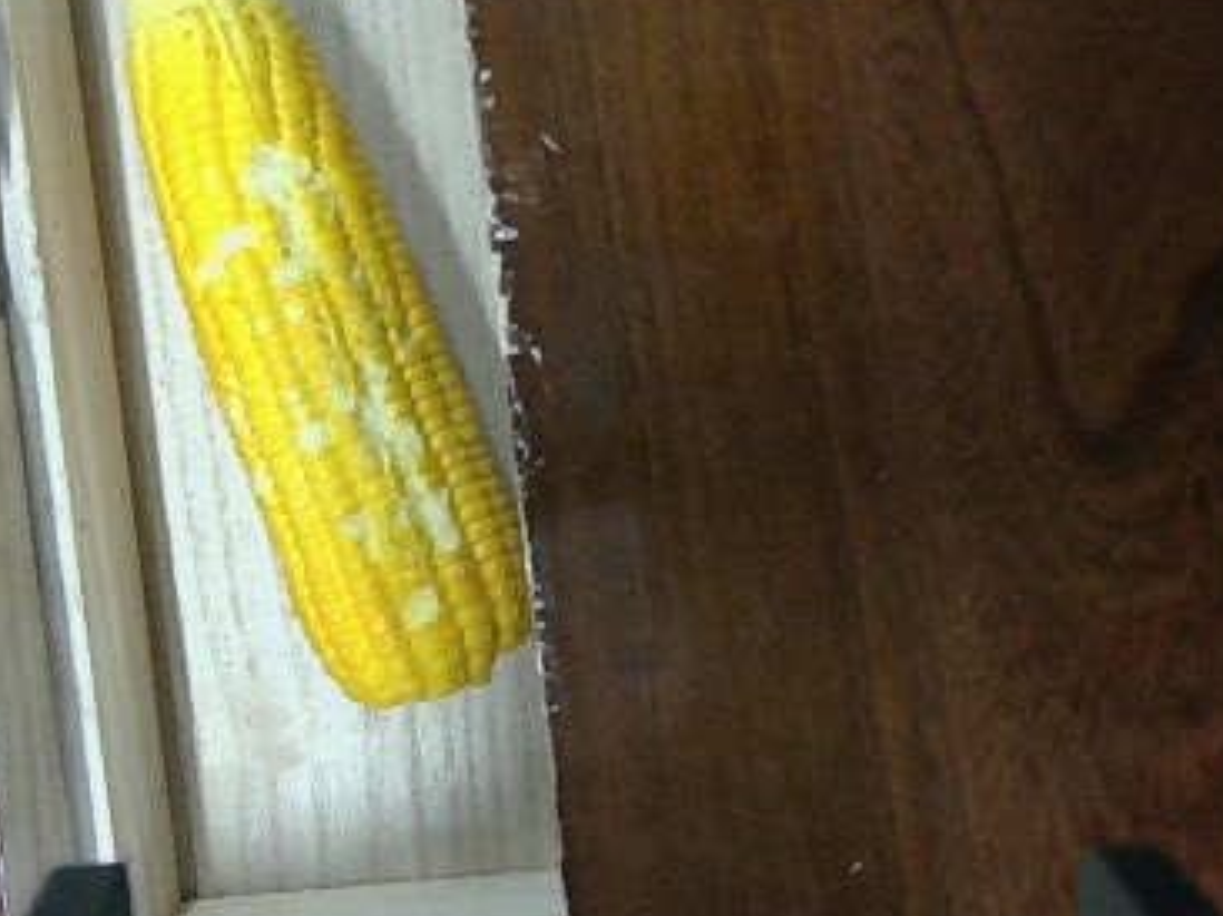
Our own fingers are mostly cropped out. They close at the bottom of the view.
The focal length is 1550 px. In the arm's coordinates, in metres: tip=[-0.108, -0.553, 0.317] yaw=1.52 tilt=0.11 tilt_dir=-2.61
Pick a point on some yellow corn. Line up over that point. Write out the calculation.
Yellow corn: at (312, 346)
Going straight down, the gripper lands at: (582, 652)
Error right in the picture ~ -0.055 m
Error up in the picture ~ 0.052 m
Picture right, in the arm's axes = (cos(yaw), sin(yaw)) = (cos(1.52), sin(1.52)) = (0.051, 0.999)
Picture up, in the arm's axes = (-sin(yaw), cos(yaw)) = (-0.999, 0.051)
Move = error right * picture right + error up * picture up = -0.055 * (0.051, 0.999) + 0.052 * (-0.999, 0.051) = (-0.055, -0.052) m
Goal = tip + move = (-0.108, -0.553) + (-0.055, -0.052) = (-0.163, -0.605) m
Length of the move = sqrt((-0.055)**2 + (-0.052)**2) = 0.076 m
Already lined up (within 0.02 m)? 0.076 >= 0.02, so no
